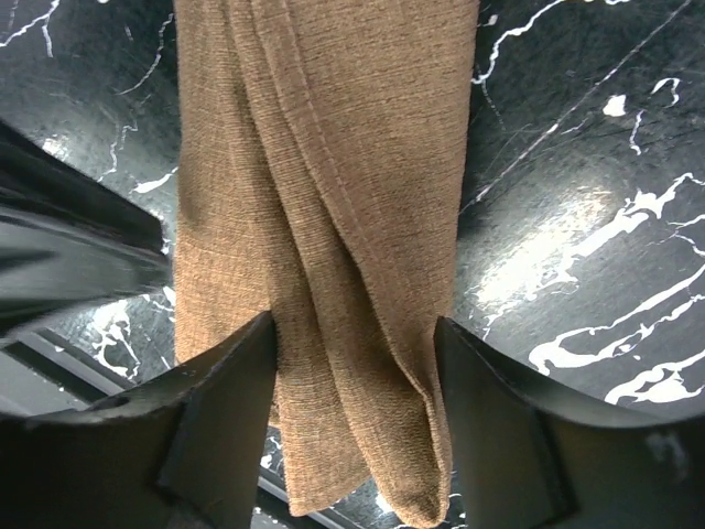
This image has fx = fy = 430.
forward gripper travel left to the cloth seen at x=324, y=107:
2.9 centimetres.
